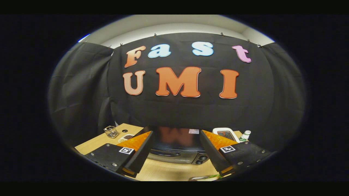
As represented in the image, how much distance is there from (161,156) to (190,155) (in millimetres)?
139

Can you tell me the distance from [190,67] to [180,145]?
24.59 inches

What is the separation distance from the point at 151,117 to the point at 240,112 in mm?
817

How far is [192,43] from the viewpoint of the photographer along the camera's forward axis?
0.625m

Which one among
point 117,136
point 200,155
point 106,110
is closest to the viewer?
point 200,155

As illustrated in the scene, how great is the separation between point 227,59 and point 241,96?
1.241ft

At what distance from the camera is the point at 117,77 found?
83.1 centimetres

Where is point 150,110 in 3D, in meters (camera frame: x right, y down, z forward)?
(-0.252, 0.094, 0.804)

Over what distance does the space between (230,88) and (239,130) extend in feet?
1.519

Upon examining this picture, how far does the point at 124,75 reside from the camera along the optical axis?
2.631ft

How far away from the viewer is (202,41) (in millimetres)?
605

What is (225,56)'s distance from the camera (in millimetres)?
597

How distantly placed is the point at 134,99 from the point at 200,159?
81.1cm

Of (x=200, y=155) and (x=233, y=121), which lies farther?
(x=233, y=121)

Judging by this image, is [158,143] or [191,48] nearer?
[158,143]

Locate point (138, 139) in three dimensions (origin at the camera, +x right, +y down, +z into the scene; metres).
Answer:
(-0.057, 0.063, 0.111)

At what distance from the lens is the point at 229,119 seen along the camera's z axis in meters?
0.670

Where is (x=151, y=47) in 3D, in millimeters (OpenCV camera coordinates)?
(-246, -608, 696)

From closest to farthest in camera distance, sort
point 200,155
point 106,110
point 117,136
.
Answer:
point 200,155 < point 117,136 < point 106,110

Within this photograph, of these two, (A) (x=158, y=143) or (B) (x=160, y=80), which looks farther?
(B) (x=160, y=80)

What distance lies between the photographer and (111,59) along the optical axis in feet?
2.667

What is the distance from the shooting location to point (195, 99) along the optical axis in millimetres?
701

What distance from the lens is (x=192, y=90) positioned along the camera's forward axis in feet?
2.267
